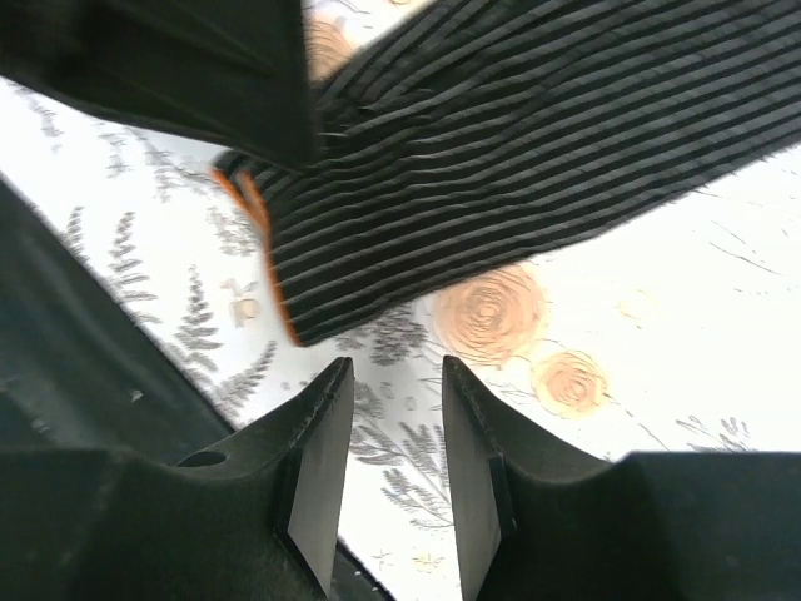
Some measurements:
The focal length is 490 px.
<question>What's the distance between the gripper's fingertips and the fern-print table cover at (648, 337)?</question>
<answer>roughly 9.7 centimeters</answer>
<question>In which direction and by how much should the end effector translate sideways to align with the garment at (498, 132)?</question>
<answer>3.4 centimeters to the right</answer>
<question>Find the distance between the garment at (498, 132) and the camera.</question>
<answer>roughly 16.5 centimeters</answer>
